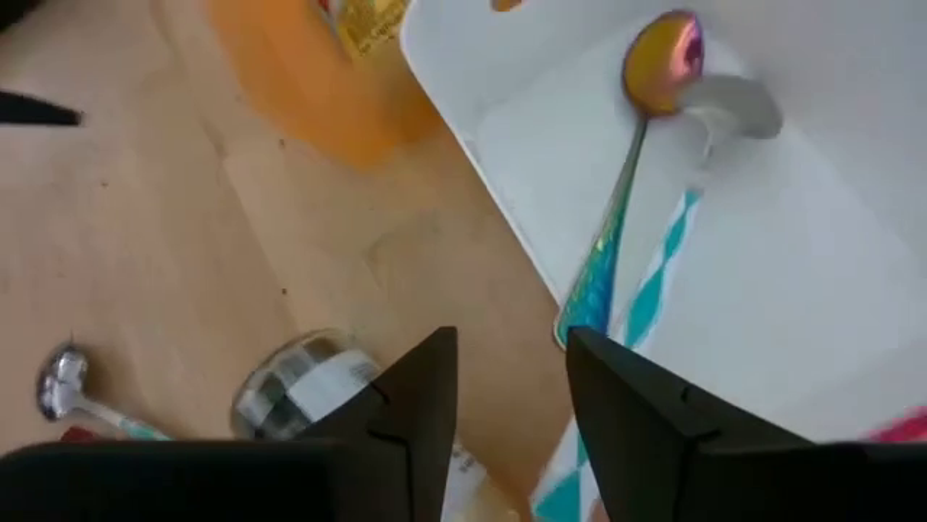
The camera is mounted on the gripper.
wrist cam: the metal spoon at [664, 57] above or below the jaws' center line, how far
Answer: 2.7 in up.
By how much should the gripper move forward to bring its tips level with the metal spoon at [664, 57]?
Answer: 4.8 in ahead.
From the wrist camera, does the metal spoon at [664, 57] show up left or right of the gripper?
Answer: Right, as far as I can tell.
